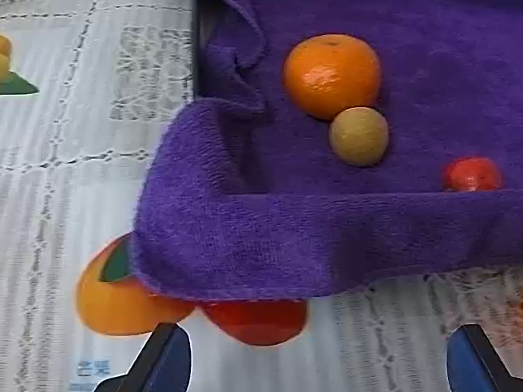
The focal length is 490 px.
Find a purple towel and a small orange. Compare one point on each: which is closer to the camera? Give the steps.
Purple towel: at (497, 64), depth ≈ 28.2 cm
Small orange: at (329, 71), depth ≈ 19.9 cm
Depths: 19.9 < 28.2
Closer: small orange
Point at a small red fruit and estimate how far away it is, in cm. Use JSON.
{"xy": [471, 172], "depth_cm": 18.6}
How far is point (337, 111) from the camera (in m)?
0.206
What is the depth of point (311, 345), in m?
0.161
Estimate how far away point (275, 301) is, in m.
0.168
